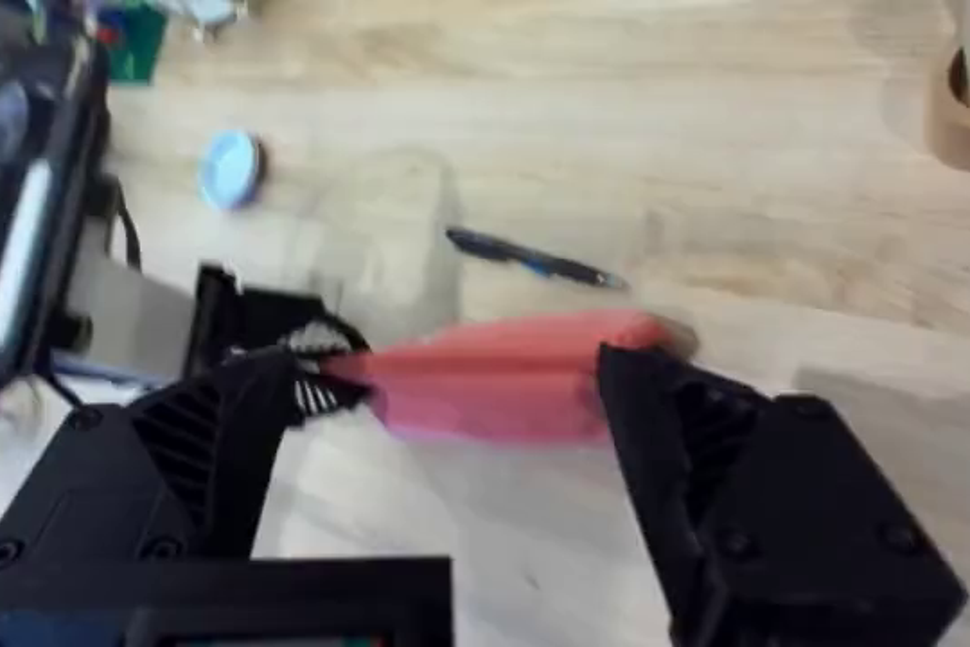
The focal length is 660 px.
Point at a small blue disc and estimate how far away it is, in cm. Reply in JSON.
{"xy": [234, 169], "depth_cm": 65.2}
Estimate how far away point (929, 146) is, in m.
0.34
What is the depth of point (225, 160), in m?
0.66
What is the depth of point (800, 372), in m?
0.36
